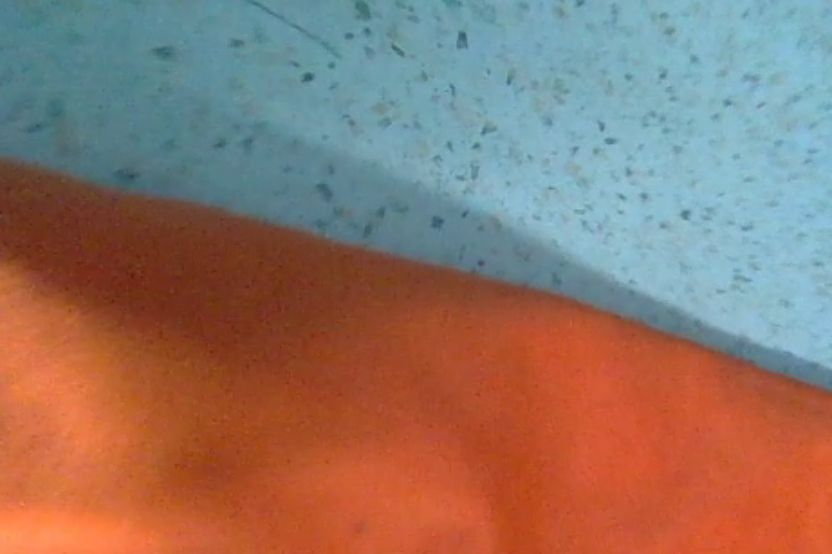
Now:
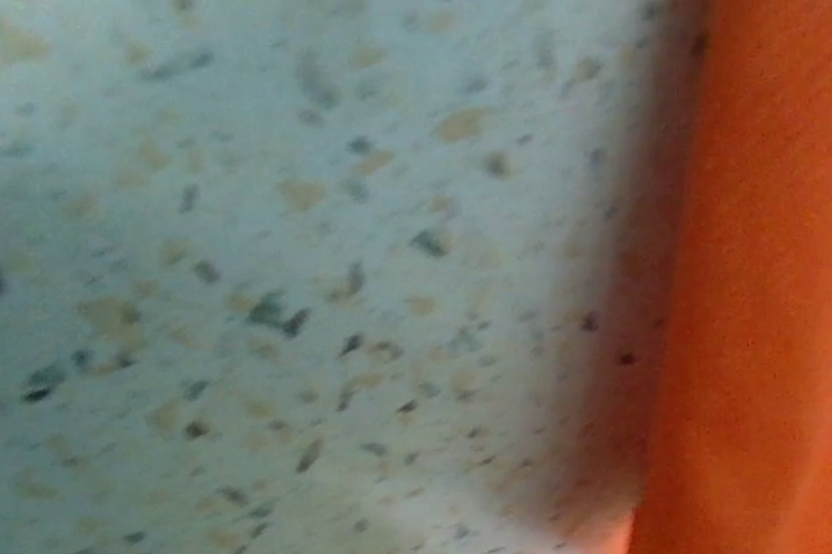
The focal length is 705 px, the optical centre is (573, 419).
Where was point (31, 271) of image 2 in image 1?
out of view
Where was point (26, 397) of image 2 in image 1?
out of view
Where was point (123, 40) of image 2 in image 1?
out of view
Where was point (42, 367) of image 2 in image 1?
out of view
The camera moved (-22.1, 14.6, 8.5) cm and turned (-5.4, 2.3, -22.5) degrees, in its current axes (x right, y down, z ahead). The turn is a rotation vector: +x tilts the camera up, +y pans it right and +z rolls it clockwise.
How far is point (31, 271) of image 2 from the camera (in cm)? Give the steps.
In image 1: out of view, so can't triangulate
Estimated depth ~ 6.2 cm
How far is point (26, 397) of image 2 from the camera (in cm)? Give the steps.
In image 1: out of view, so can't triangulate
Estimated depth ~ 6.6 cm
